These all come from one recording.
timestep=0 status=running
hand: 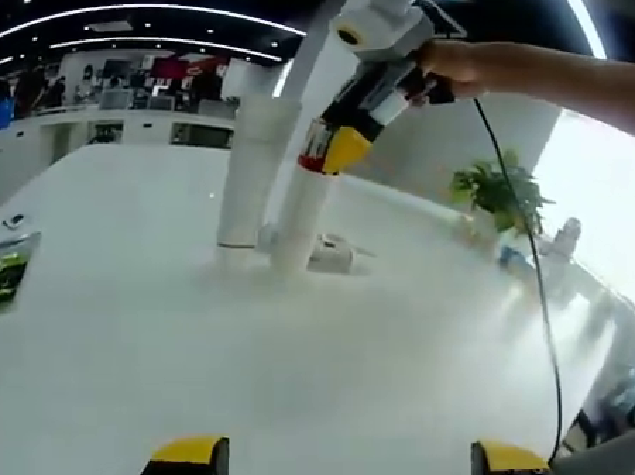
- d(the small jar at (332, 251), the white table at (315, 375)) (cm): 19
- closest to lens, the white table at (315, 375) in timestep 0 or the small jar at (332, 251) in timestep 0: white table
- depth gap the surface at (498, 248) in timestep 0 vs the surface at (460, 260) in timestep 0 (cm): 20
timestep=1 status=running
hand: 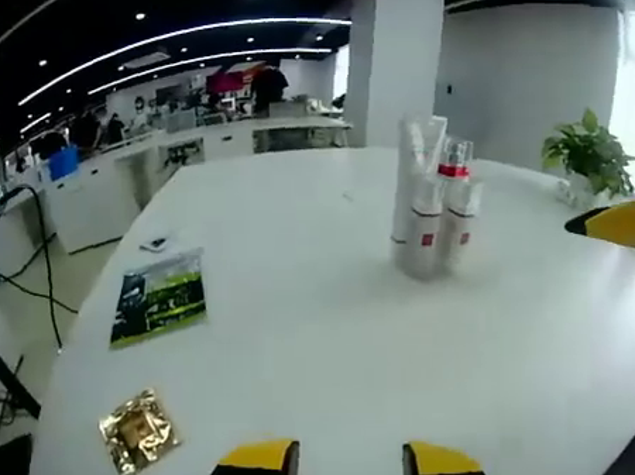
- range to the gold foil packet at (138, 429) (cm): 17
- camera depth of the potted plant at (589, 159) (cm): 68
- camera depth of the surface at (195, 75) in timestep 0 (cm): 343
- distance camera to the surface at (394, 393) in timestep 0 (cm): 22
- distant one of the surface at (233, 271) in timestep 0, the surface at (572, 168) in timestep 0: surface at (572, 168) in timestep 0
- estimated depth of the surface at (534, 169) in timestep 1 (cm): 215
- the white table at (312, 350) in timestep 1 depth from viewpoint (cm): 25
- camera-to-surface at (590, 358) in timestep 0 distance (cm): 42
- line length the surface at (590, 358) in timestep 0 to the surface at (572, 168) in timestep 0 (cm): 203
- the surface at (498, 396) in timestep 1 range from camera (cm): 19
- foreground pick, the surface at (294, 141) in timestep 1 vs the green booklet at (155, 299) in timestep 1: green booklet at (155, 299) in timestep 1
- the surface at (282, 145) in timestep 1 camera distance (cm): 323
